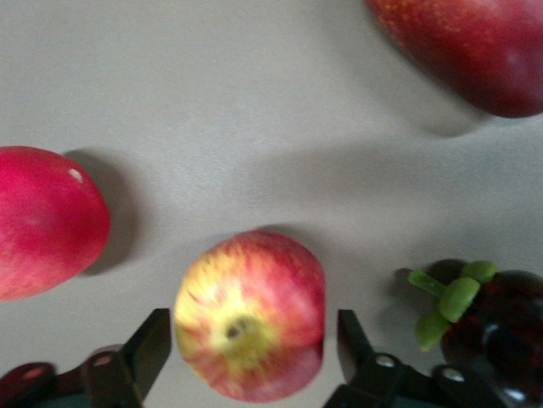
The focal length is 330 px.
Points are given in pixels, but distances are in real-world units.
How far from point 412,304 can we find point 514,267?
2.25 inches

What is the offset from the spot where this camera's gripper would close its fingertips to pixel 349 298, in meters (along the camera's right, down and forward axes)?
(0.053, -0.010, 0.024)

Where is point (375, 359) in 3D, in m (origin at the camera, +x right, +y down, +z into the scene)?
(0.034, 0.051, 0.111)

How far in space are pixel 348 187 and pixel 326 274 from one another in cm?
5.1

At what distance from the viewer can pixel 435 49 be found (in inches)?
5.30

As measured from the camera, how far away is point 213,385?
134 millimetres

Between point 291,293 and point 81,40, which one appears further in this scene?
point 81,40

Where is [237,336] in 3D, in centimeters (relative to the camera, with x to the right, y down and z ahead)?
(-1.4, 5.0, 12.7)

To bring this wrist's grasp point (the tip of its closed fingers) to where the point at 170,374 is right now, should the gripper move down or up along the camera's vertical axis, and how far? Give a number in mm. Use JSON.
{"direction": "down", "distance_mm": 43}

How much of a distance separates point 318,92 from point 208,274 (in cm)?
11.1

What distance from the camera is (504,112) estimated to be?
0.458 ft

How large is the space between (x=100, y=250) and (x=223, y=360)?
95 mm

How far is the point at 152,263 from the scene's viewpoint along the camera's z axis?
20.0 cm

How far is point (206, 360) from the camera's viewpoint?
13.0cm

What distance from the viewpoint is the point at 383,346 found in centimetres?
18.9

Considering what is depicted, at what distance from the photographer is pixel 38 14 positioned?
18.9 cm

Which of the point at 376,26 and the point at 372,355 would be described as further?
the point at 376,26

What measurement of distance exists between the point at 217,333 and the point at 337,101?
129mm

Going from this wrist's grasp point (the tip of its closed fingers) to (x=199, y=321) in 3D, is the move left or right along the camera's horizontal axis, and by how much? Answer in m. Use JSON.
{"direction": "left", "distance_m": 0.019}

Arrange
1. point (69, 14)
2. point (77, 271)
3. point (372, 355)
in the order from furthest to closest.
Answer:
1. point (69, 14)
2. point (77, 271)
3. point (372, 355)

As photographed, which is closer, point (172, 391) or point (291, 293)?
point (291, 293)

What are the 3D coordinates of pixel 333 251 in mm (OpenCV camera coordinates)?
(33, 25, 186)

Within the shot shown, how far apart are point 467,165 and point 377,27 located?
0.283 feet

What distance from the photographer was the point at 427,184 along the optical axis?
176 mm

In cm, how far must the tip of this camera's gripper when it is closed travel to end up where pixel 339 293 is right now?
5.5

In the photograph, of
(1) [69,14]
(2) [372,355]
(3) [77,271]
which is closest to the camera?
(2) [372,355]

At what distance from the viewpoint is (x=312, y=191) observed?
0.184 metres
